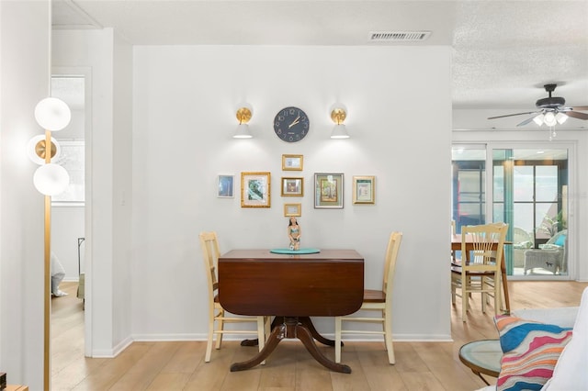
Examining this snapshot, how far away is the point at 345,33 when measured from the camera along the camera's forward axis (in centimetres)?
346

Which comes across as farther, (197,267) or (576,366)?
(197,267)

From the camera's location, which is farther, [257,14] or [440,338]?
[440,338]

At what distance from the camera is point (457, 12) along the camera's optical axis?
3.09 meters

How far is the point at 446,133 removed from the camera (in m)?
3.74

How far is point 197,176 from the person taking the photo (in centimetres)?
375

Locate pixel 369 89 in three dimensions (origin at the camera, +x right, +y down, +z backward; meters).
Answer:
(0.57, -0.80, -3.76)

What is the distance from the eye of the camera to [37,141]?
2.21 meters

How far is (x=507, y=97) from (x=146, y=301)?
15.1 ft

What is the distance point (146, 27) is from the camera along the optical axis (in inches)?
133

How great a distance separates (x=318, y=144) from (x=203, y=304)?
1477mm

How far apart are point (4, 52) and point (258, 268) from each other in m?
1.74

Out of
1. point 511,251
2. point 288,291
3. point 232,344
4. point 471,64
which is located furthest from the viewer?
point 511,251

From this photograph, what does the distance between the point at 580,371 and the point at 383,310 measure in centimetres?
212

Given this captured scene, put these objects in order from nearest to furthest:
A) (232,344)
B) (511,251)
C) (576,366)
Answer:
(576,366) < (232,344) < (511,251)

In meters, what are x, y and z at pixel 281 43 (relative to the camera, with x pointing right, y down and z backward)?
(-0.09, -1.13, -3.70)

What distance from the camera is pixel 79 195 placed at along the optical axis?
20.9 feet

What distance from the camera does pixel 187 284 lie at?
3725mm

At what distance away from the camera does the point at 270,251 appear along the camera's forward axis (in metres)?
3.45

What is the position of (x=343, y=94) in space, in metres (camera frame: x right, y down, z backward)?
(0.37, -0.76, -3.76)

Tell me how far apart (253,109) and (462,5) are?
5.28ft

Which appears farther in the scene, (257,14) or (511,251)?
(511,251)

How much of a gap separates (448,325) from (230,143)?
7.01ft
